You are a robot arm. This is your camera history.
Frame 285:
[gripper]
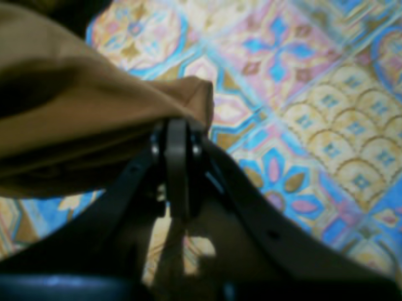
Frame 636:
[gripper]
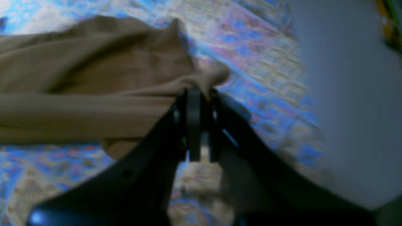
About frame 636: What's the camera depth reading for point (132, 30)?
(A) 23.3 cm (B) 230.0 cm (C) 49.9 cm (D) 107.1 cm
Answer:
(A) 23.3 cm
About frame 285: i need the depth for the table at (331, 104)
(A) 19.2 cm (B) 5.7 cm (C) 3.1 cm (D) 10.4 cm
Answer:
(A) 19.2 cm
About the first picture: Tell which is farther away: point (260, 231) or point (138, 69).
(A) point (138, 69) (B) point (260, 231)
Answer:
(A) point (138, 69)
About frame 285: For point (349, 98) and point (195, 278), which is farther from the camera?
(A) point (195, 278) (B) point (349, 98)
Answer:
(B) point (349, 98)
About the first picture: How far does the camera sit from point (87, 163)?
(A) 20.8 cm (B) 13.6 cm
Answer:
(B) 13.6 cm
